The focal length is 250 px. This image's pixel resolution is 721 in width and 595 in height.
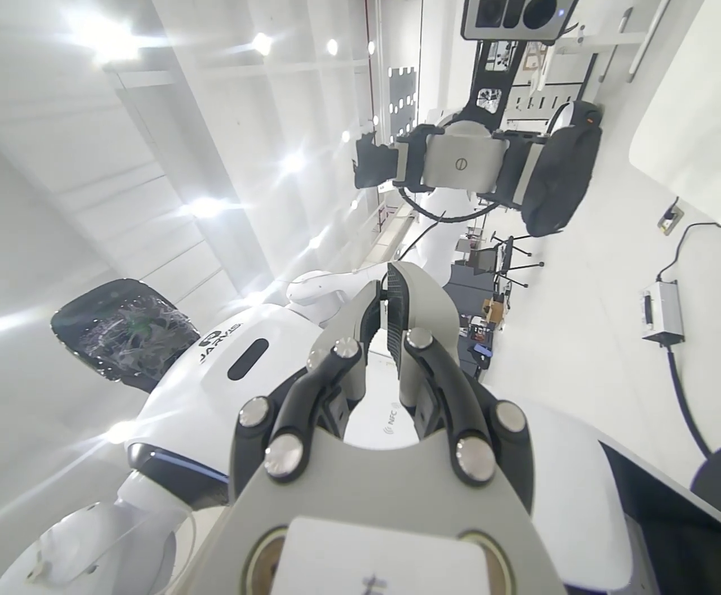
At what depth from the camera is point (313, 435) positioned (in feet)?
0.212

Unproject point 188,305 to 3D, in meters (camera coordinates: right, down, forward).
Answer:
(-2.961, 0.416, 3.833)

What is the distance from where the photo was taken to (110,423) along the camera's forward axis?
2.720 m

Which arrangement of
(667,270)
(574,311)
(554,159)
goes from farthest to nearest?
(574,311), (667,270), (554,159)

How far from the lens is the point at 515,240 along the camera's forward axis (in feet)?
12.112

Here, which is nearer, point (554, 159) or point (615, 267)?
point (554, 159)

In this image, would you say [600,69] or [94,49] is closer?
[600,69]

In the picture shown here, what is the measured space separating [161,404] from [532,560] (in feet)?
1.466

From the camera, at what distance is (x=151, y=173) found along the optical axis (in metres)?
3.214

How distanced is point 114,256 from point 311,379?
444.9cm

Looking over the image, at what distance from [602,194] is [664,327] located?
52.36 inches

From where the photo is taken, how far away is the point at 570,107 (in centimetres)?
221.4

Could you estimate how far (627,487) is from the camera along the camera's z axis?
399 mm

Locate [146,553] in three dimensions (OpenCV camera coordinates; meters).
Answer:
(-0.279, 0.326, 0.293)

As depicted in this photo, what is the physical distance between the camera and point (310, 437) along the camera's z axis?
63mm

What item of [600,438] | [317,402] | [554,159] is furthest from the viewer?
[600,438]

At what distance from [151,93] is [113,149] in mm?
784

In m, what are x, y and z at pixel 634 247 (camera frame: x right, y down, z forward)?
(1.453, -0.175, 1.448)

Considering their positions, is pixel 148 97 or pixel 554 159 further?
pixel 148 97

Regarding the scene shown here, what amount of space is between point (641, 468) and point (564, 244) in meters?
2.527

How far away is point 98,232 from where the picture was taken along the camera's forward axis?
2.924m

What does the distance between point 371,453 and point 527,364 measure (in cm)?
312.0

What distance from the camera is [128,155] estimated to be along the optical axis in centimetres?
301.3
